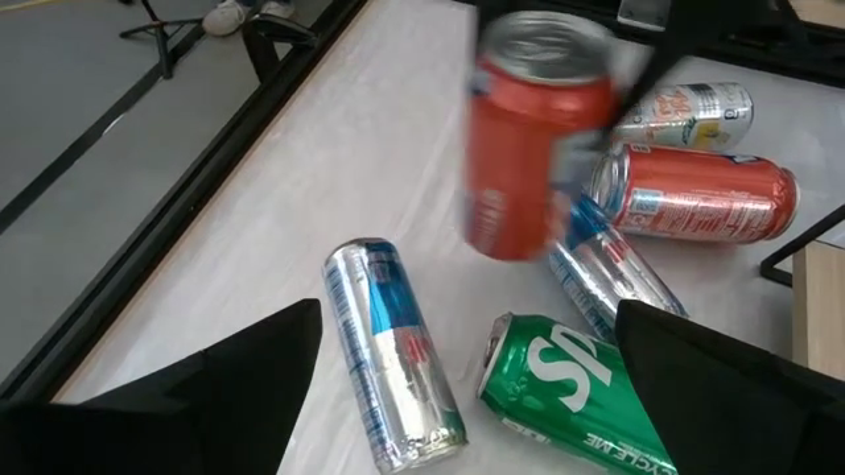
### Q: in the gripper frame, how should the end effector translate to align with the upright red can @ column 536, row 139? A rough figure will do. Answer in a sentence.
In its own frame, the gripper should go toward the upright red can @ column 536, row 139 by 0.04 m right and 0.03 m up.

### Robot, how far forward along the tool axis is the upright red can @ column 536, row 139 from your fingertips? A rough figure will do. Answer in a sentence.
Ignoring sideways offset, the upright red can @ column 536, row 139 is ahead of the fingertips along the gripper's axis by 0.08 m.

